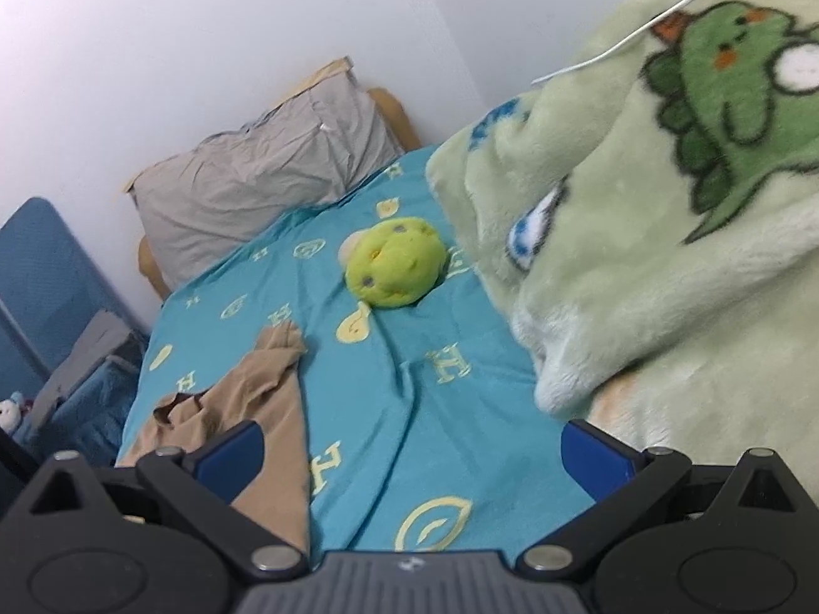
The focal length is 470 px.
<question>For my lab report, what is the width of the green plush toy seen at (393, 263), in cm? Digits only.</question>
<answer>13.8</answer>
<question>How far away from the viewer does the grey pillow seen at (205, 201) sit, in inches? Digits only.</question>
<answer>40.1</answer>
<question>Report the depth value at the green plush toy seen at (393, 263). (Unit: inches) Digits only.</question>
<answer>22.9</answer>
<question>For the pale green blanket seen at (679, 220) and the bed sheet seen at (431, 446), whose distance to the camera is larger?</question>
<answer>bed sheet</answer>
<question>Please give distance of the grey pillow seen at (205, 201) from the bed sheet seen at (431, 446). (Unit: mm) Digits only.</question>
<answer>895</answer>
